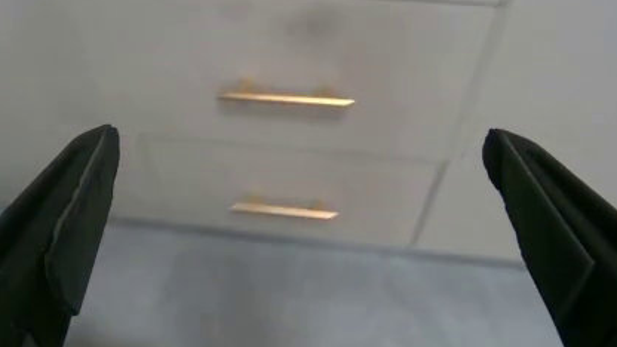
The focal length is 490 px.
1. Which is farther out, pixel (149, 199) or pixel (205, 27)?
Pixel (149, 199)
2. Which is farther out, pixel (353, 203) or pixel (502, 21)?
Pixel (353, 203)
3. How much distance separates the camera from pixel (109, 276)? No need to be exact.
Approximately 82 cm
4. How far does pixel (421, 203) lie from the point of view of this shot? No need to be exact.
Approximately 72 cm
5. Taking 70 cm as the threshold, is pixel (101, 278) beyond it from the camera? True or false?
True
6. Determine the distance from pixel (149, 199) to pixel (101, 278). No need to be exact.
Approximately 19 cm
